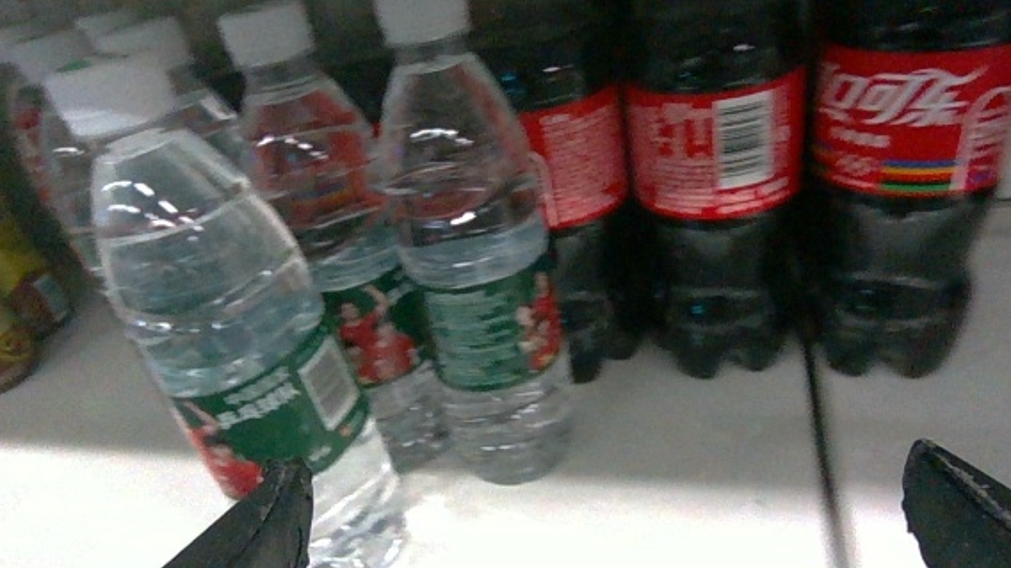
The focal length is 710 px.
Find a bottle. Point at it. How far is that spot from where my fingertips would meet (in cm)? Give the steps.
Where the fingertips would meet: at (591, 472), depth ≈ 10.1 cm
Bottle: at (458, 171), depth ≈ 26.7 cm
Ahead = object depth − fingertip depth = 26.7 − 10.1 = 16.6 cm
Right of the fingertips ≈ -3.6 cm
Down from the fingertips ≈ -7.6 cm
Straight-line distance = √(ahead² + right² + down²) = √(16.6² + (-3.6)² + (-7.6)²) = 18.6 cm
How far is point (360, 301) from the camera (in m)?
0.305
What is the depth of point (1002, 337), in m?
0.366
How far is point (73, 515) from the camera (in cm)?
38.3
